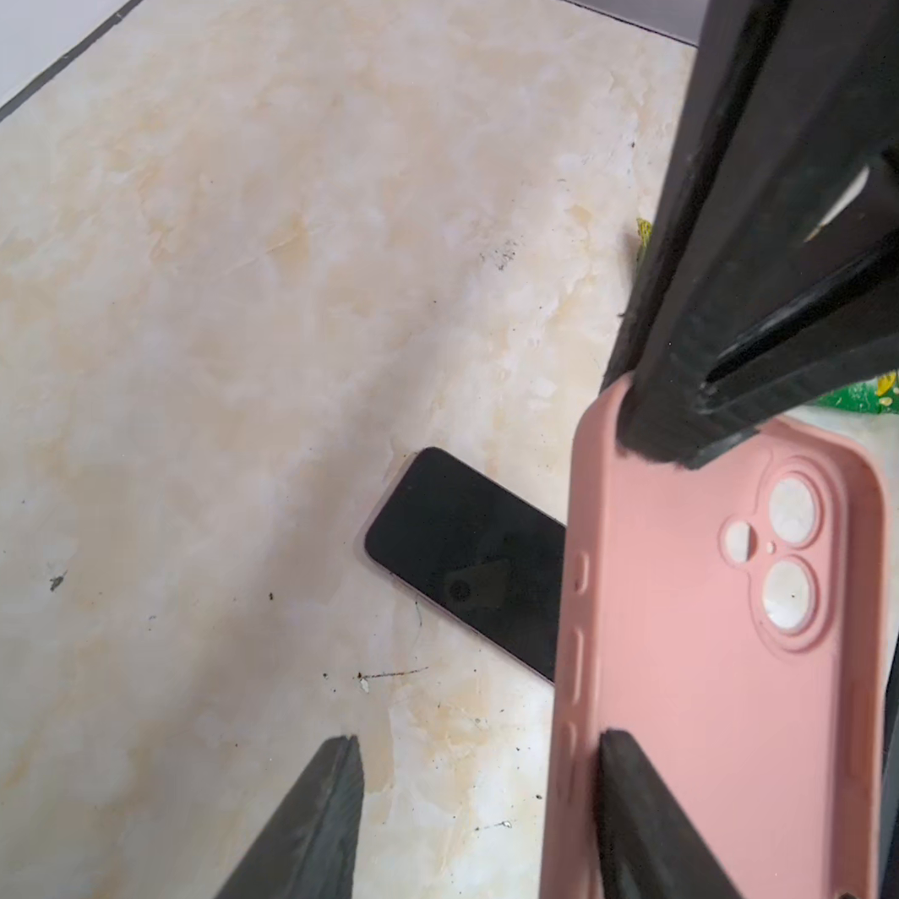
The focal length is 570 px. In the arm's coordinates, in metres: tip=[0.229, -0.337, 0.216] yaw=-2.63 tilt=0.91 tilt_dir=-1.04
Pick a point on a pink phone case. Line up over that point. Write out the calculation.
Pink phone case: at (752, 705)
Going straight down, the gripper lands at: (476, 750)
Offset right in the picture ≈ 0.056 m
Offset up in the picture ≈ 0.010 m
Picture right, in the arm's axes = (cos(yaw), sin(yaw)) = (cos(-2.63), sin(-2.63)) = (-0.872, -0.490)
Picture up, in the arm's axes = (-sin(yaw), cos(yaw)) = (0.490, -0.872)
Move = offset right * picture right + offset up * picture up = 0.056 * (-0.872, -0.490) + 0.010 * (0.490, -0.872) = (-0.044, -0.036) m
New position = tip + move = (0.229, -0.337) + (-0.044, -0.036) = (0.185, -0.373) m
Distance to move = sqrt((-0.044)^2 + (-0.036)^2) = 0.057 m
Already lined up (within 0.02 m)? 0.057 >= 0.02, so no
